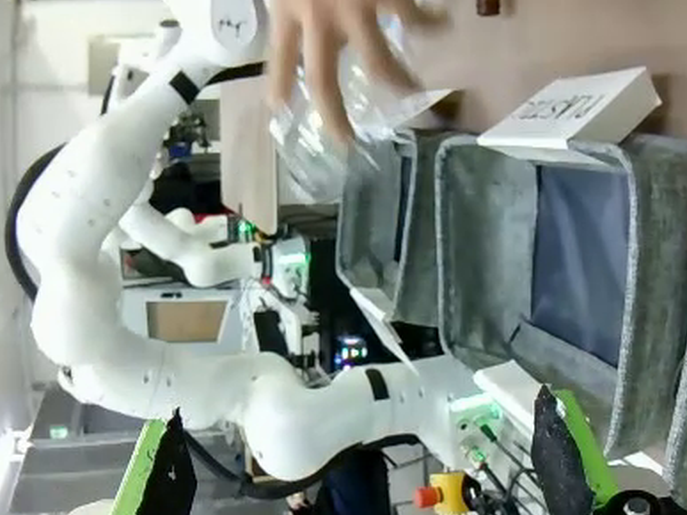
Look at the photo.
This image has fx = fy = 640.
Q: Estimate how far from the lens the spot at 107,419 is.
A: 5.39 metres
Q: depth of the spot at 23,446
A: 4.67 metres
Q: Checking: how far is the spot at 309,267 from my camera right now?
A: 2.04 metres
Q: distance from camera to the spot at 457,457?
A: 0.98 metres
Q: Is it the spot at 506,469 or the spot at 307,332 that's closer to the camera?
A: the spot at 506,469
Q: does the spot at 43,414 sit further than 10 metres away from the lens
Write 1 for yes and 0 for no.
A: 0
